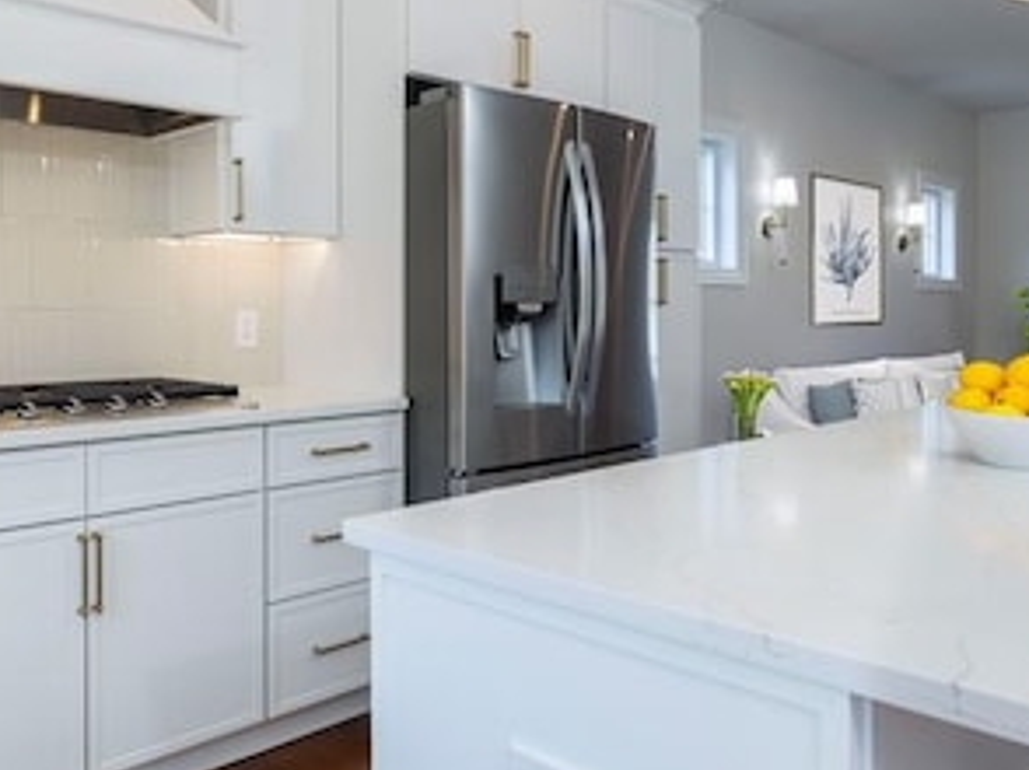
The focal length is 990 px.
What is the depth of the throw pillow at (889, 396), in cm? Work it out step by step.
Endpoints: (856, 403), (925, 393)
Physical size ≈ 33.0 cm
Size in the image = √((925 − 856)² + (403 − 393)²) = 70 px
Distance = focal length × physical size ÷ size in the image = 990 × 33.0 ÷ 70 = 466.7 cm
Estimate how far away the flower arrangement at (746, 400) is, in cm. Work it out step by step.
Endpoints: (748, 369), (748, 439)
Physical size ≈ 31.8 cm
Size in the image = 439 − 369 = 70 px
Distance = focal length × physical size ÷ size in the image = 990 × 31.8 ÷ 70 = 449.7 cm
